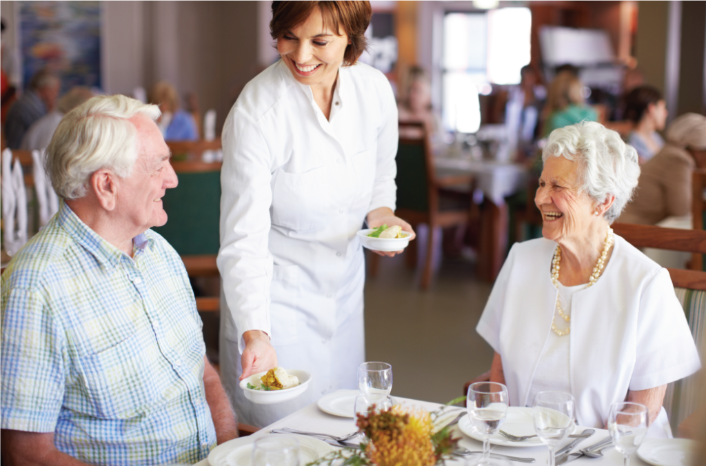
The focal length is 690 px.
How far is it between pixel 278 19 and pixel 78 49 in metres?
7.99

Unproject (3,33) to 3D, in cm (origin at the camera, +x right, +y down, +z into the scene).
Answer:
(-412, -235, 812)

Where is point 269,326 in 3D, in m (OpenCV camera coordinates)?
(-0.20, 0.23, 1.69)

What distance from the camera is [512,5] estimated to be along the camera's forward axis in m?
11.4

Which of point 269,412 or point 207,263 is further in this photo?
point 207,263

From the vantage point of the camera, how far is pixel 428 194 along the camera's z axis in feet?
18.1

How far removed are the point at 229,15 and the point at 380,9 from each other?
122 inches

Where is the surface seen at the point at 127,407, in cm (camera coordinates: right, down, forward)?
(-46, 36, 141)

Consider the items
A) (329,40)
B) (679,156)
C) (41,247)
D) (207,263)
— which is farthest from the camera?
(679,156)

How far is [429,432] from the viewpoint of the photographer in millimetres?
1022

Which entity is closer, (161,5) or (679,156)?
(679,156)

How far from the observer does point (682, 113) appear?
26.4ft

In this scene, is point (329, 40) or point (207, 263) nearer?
point (329, 40)

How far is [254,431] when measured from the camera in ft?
5.49

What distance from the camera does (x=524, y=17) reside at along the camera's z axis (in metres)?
11.5

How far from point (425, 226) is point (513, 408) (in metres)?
6.60

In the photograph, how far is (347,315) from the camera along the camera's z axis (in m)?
2.10

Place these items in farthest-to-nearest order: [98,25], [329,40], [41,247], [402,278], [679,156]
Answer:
[98,25] → [402,278] → [679,156] → [329,40] → [41,247]

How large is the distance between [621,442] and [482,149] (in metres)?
5.27

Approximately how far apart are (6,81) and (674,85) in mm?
7756

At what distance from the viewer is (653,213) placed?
4.01 meters

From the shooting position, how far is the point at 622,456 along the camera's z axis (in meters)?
1.30

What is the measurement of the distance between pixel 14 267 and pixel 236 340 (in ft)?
2.42
